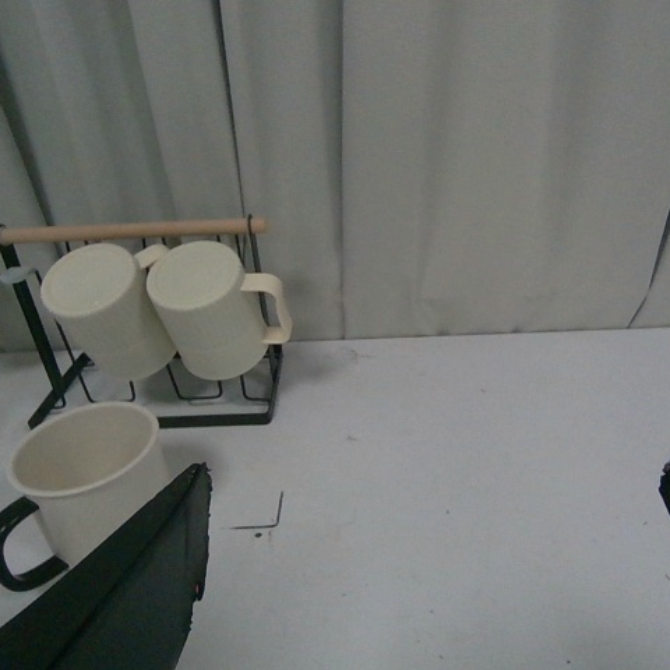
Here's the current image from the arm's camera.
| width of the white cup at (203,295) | 93 mm |
